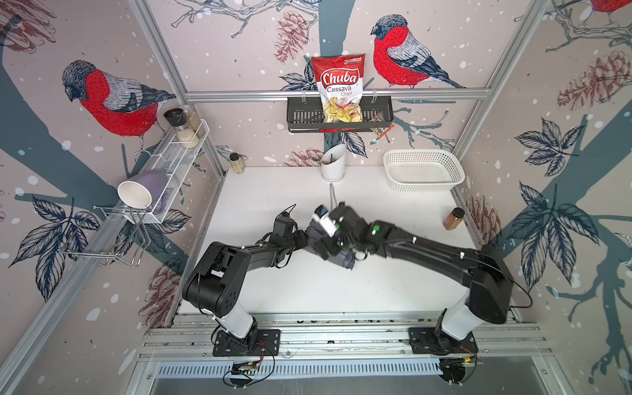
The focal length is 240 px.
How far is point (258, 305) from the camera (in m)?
0.827
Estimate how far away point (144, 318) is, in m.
0.759
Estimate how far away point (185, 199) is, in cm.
98.9
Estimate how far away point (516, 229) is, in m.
0.853
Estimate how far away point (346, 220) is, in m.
0.599
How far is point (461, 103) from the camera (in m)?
1.044
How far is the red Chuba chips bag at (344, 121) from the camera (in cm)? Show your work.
Opposite edges: (326, 121), (362, 121)
True size ~ 13.7 cm
Size in the image = 362 - 326 = 36 px
Distance = focal length * true size / size in the image = 240 * 13.7 / 36 = 91.3 cm
